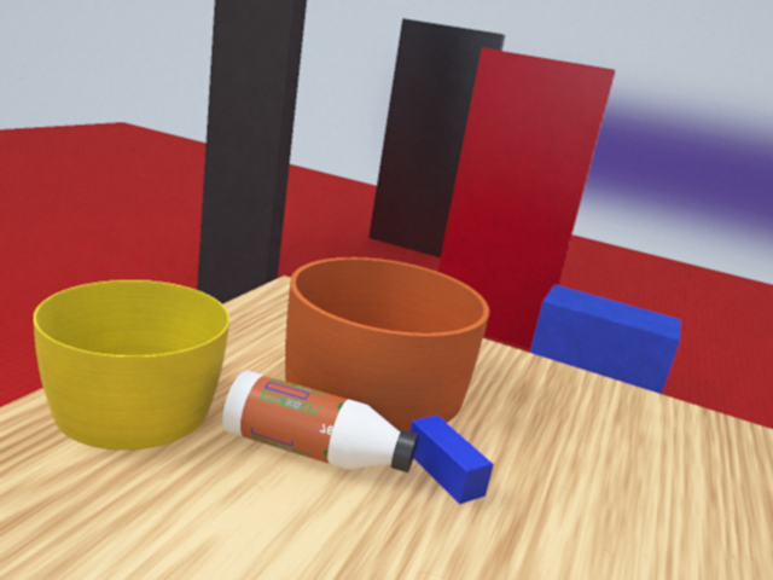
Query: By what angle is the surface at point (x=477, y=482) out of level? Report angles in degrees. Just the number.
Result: 90
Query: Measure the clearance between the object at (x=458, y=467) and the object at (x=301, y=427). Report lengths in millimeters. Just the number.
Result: 10
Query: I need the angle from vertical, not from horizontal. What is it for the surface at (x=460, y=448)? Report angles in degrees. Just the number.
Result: 90
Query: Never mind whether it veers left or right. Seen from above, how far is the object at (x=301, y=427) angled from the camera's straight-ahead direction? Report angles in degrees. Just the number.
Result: 77
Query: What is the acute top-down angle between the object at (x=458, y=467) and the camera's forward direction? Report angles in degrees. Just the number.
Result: 36
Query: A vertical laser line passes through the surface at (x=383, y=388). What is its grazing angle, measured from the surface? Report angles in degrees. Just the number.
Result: 3
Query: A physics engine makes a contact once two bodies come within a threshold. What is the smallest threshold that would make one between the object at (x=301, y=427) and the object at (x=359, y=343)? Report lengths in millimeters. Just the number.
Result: 20
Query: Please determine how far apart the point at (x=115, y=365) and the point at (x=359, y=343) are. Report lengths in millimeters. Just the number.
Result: 184
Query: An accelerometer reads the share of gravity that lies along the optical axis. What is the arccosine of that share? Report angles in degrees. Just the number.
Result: 70
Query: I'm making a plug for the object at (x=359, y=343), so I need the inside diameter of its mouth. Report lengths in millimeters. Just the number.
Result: 176
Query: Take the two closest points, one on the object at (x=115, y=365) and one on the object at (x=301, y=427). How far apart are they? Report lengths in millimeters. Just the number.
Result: 17
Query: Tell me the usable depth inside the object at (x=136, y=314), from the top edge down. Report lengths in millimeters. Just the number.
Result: 78
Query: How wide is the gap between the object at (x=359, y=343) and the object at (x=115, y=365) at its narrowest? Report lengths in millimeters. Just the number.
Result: 59
